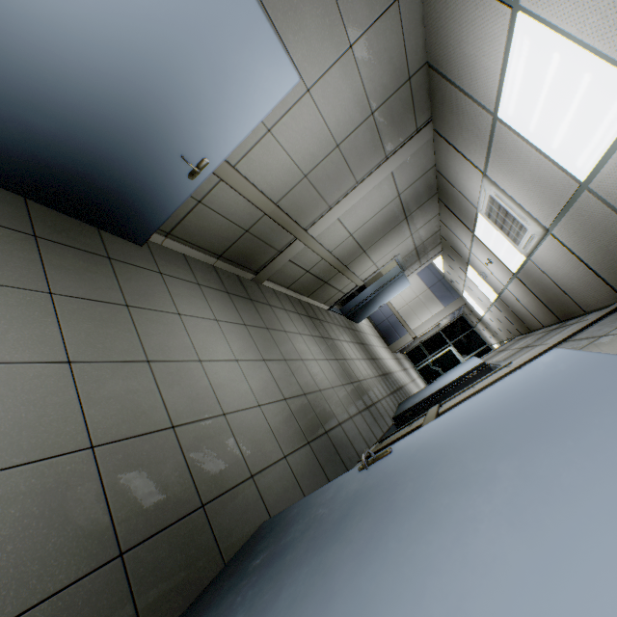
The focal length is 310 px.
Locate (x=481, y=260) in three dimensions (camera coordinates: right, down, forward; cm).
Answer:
(351, -97, 625)

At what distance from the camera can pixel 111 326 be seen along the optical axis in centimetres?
211

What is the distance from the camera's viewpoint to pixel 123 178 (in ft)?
7.84

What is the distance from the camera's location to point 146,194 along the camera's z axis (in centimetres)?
257

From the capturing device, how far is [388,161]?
4203 mm

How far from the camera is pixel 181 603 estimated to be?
4.67 ft

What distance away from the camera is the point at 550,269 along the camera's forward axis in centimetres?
397

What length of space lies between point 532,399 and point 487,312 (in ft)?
30.8

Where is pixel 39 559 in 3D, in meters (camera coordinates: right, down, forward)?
(-1.01, 0.94, 1.16)

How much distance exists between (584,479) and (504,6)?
2.83 m

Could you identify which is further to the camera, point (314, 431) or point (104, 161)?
point (314, 431)

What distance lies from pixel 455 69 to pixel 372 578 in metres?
3.81

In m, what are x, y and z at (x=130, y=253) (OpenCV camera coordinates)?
(-1.61, -0.50, 2.80)

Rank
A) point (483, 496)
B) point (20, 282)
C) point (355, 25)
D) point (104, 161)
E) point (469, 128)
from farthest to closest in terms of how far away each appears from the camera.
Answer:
1. point (469, 128)
2. point (355, 25)
3. point (104, 161)
4. point (20, 282)
5. point (483, 496)

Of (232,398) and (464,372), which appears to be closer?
(232,398)

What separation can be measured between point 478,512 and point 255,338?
3147mm

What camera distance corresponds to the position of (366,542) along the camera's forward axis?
919 mm

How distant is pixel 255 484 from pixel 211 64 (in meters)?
2.95

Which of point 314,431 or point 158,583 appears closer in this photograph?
point 158,583

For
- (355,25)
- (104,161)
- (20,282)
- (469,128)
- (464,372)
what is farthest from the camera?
(464,372)

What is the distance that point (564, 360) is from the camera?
130cm

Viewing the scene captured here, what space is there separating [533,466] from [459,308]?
1273cm

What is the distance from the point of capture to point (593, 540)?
1.57 feet
